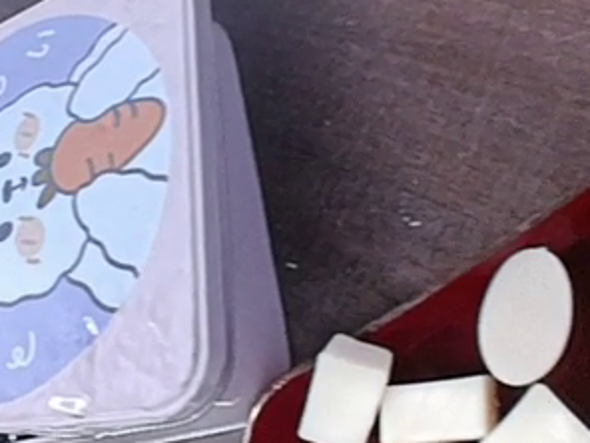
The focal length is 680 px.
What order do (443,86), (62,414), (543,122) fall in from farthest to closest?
(443,86) > (543,122) > (62,414)

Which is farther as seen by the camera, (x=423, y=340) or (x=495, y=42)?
(x=495, y=42)

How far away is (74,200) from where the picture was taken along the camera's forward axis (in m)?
0.220

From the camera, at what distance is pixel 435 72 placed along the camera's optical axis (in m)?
0.243

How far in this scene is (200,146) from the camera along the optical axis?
0.689 ft

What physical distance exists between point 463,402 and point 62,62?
19.2 cm

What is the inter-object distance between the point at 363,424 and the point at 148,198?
97 millimetres

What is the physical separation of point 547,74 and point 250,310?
12.9 cm

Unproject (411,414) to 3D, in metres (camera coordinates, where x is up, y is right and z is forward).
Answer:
(-0.058, 0.036, 0.198)

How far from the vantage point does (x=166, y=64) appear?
22.5 centimetres

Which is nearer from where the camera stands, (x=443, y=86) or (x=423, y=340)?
(x=423, y=340)

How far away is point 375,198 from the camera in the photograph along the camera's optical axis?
0.242m

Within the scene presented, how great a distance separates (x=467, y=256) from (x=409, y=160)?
4.1 centimetres

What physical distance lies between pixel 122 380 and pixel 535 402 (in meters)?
0.119

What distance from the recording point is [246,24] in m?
0.293

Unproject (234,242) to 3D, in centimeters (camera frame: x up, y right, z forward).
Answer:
(-0.7, -1.9, 21.2)

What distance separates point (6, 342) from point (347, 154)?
0.140m

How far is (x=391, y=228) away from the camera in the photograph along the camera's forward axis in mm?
237

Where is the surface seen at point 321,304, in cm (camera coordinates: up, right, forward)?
(-3.0, 1.0, 24.2)

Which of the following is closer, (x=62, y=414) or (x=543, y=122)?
(x=62, y=414)

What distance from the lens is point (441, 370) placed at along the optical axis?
0.211 m

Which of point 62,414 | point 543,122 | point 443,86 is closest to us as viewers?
point 62,414

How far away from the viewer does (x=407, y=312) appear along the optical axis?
0.671ft
